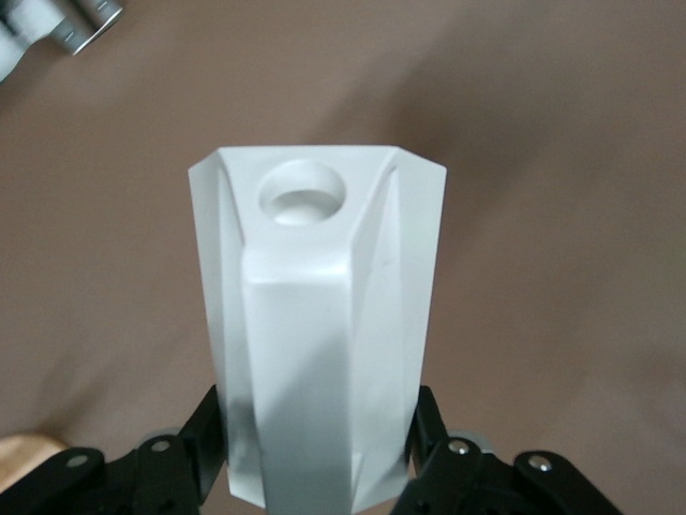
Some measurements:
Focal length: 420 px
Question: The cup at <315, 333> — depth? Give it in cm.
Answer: ~10.2 cm

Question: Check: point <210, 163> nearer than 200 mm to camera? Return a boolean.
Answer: True

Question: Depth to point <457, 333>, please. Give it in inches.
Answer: ~22.7 in

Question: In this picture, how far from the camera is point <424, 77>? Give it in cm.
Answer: ~58.4 cm

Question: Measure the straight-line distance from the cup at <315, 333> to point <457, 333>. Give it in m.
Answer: ~0.508 m

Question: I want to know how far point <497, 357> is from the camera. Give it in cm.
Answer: ~58.3 cm

